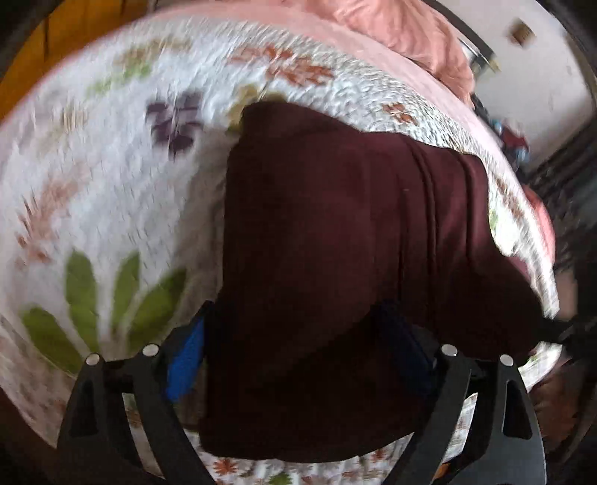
maroon pants pixel:
(335, 261)
pixel of the floral quilt:
(111, 186)
